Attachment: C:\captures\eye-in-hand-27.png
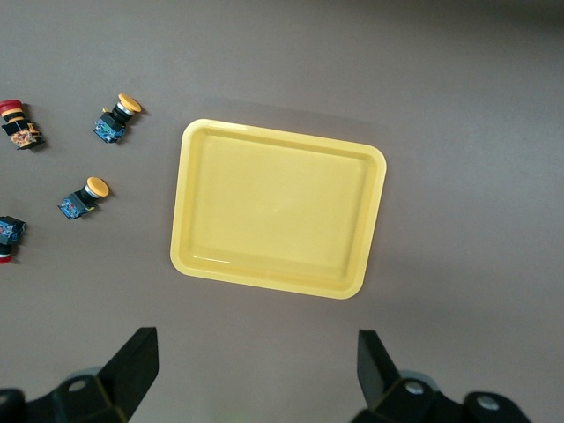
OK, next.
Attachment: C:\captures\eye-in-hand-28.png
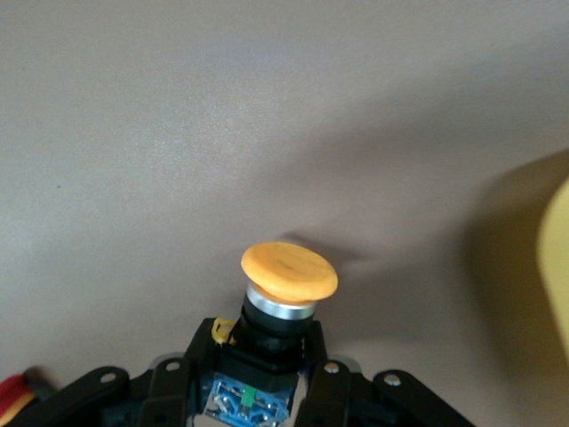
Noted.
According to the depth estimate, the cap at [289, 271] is 12.8cm from the camera.
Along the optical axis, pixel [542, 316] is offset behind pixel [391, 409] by 5.1cm.
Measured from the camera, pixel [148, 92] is 16.3cm away.
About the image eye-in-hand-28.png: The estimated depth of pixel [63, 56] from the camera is 16.6cm.
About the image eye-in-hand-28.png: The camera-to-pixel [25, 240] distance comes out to 19.5cm.
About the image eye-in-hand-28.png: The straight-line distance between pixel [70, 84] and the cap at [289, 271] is 14.4cm.
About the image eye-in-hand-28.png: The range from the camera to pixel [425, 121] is 14.4cm.
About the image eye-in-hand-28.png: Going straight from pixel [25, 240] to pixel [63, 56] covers 10.5cm.
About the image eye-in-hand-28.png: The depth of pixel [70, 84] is 16.9cm.
